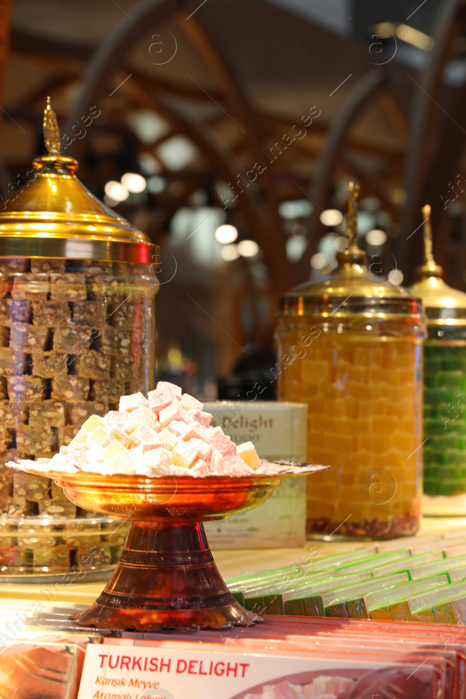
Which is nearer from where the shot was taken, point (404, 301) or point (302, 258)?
point (404, 301)

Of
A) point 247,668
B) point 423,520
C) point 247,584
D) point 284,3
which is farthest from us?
point 284,3

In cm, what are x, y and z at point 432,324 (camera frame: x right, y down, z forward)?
(47, -6, 263)

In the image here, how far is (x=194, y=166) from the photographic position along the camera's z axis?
15661mm

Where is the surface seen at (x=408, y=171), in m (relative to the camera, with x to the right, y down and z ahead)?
(1.32, -1.35, 8.43)

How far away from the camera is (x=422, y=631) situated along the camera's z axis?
4.62ft

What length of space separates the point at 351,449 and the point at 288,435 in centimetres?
17

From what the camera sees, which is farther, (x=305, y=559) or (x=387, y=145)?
(x=387, y=145)

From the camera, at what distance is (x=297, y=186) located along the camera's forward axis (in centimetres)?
1612

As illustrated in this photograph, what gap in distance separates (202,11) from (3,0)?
22.7 ft

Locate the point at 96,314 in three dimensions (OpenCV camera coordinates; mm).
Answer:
(-220, -56, 1807)

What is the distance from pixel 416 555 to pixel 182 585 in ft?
2.09

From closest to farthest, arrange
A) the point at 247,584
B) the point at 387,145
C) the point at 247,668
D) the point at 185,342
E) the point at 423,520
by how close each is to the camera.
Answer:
the point at 247,668
the point at 247,584
the point at 423,520
the point at 387,145
the point at 185,342

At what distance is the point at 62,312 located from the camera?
1.79 m

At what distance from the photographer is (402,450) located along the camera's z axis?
2.30 m

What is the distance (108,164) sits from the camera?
11359 mm

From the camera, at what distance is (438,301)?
8.75ft

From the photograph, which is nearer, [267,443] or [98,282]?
[98,282]

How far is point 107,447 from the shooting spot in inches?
56.2

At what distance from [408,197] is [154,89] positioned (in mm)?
4663

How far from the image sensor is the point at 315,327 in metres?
2.30

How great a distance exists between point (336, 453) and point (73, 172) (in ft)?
2.55

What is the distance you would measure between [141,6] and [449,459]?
6.79 m
